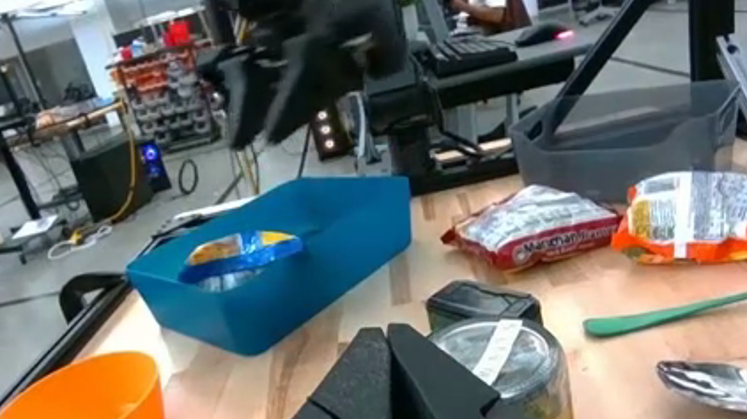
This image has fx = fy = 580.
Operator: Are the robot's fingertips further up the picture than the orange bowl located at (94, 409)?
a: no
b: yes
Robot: b
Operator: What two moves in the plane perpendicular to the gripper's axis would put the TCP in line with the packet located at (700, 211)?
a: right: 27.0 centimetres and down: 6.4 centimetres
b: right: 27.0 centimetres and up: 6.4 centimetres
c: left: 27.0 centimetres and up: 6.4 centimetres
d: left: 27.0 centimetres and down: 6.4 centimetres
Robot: a
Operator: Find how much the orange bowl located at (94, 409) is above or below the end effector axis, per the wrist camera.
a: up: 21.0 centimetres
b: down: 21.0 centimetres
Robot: b
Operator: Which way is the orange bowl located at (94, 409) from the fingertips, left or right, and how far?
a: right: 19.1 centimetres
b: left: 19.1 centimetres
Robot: b
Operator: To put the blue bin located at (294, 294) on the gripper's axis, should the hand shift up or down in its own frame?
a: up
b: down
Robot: b
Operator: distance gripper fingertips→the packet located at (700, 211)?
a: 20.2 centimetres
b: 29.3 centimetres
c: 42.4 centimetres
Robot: c
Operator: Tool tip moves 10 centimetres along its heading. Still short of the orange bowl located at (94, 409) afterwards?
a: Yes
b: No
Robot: a
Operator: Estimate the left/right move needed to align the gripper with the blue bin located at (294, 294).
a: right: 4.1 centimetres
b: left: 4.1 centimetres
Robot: b
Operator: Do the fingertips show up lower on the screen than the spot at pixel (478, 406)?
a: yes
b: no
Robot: b
